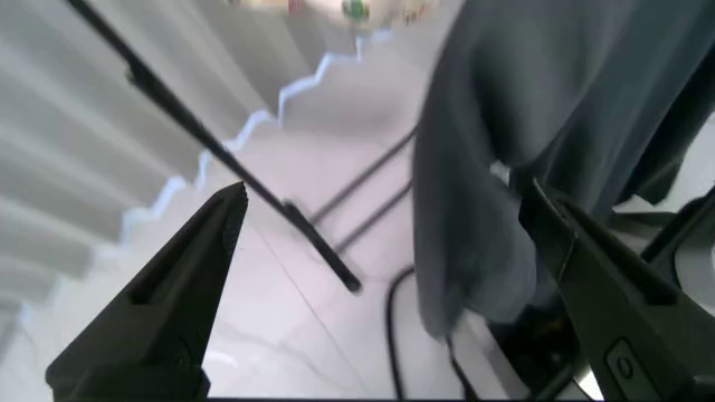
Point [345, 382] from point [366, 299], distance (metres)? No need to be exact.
Around 0.22 m.
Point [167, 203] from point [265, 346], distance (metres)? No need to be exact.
Around 0.74 m.
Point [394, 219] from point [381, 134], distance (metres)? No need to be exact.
Around 0.34 m.
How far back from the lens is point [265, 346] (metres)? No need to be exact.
Depth: 1.06 m.
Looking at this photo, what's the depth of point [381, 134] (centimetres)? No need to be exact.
Depth: 130 cm.
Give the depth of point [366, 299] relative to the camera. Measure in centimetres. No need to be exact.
It's 104 cm away.
